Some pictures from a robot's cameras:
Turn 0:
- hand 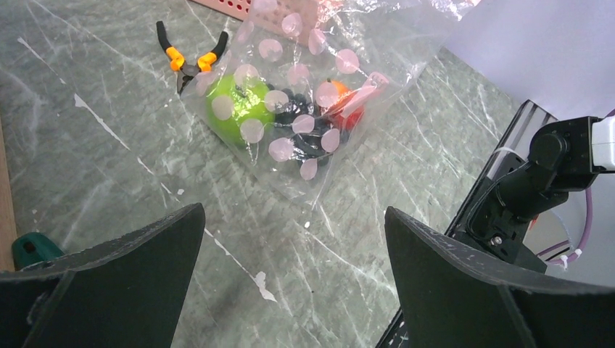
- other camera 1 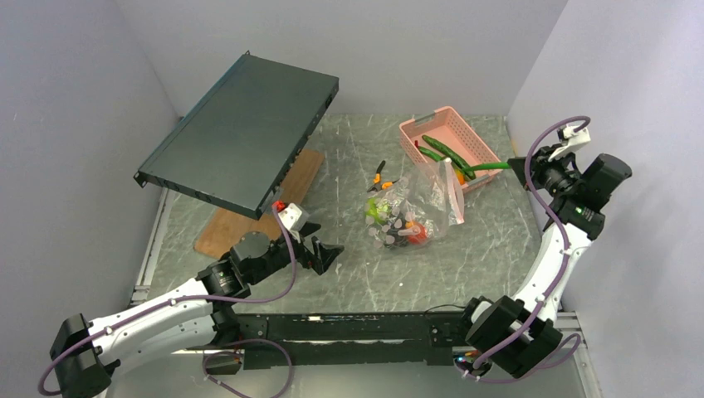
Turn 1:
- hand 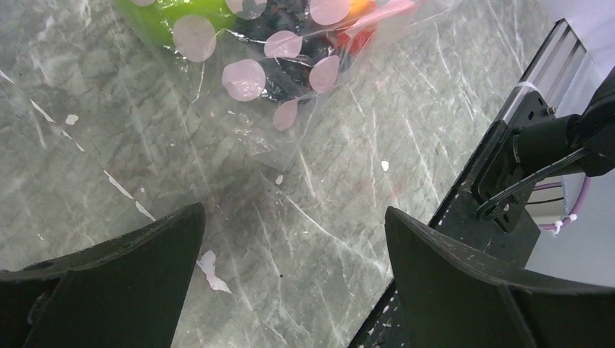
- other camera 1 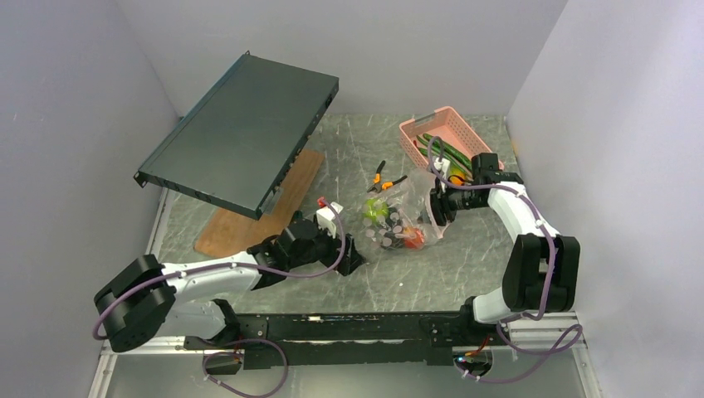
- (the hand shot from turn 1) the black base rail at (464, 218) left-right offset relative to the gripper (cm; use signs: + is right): 16.9
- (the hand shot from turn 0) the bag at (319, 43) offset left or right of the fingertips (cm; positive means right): 1.7
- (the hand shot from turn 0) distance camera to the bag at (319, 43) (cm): 32.6
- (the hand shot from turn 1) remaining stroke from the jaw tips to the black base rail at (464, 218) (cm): 9.1
